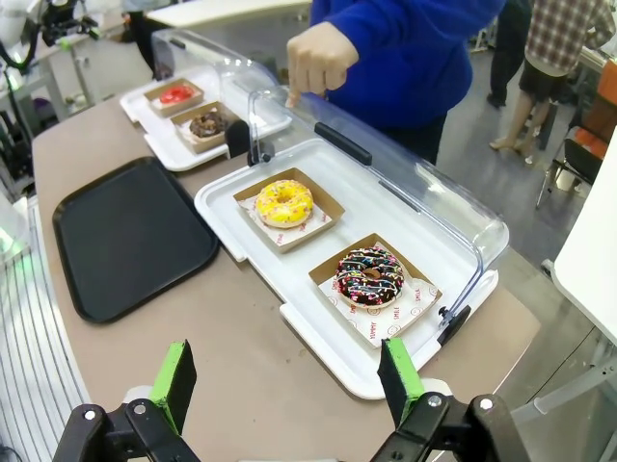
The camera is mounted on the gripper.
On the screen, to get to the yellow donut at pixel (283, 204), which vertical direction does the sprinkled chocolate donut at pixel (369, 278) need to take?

Up

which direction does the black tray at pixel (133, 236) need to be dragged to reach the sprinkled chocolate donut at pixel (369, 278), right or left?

Right

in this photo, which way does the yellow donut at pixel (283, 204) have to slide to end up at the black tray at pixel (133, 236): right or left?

Left

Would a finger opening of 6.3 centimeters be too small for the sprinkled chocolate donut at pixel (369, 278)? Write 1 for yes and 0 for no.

1

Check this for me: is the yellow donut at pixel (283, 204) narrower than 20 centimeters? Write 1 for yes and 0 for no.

1

